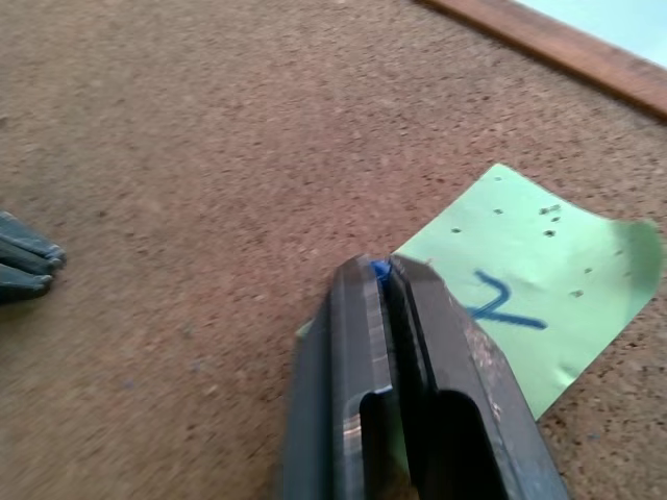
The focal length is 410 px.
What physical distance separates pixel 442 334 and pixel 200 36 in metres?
0.151

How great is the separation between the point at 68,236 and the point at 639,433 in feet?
0.509

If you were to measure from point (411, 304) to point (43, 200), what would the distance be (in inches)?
4.76

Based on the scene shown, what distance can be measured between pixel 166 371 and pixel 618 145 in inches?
5.63

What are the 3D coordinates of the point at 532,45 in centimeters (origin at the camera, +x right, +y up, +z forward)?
(7.1, 7.1, 14.0)

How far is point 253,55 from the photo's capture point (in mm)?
152

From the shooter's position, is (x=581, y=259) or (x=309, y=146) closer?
(x=581, y=259)

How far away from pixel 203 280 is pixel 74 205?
53mm

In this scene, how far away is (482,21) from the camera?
0.484ft

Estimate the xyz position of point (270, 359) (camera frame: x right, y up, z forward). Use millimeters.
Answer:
(-14, -27, 101)

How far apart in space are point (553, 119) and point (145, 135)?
5.25 inches

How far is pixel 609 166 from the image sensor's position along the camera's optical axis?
0.389 feet

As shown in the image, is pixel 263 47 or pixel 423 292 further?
pixel 263 47

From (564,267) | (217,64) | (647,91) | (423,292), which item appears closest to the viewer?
(423,292)

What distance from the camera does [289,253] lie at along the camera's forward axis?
114 mm

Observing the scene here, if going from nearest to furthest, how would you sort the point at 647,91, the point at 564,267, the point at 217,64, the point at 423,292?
the point at 423,292 < the point at 564,267 < the point at 647,91 < the point at 217,64

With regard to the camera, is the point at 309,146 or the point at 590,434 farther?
the point at 309,146

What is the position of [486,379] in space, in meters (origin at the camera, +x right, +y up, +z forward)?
(0.024, -0.020, 0.061)

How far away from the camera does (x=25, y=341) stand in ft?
0.353

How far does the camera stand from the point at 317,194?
0.400 feet

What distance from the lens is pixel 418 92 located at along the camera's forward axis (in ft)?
0.450

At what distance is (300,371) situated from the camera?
6.6cm

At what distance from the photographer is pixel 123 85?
15.0 cm
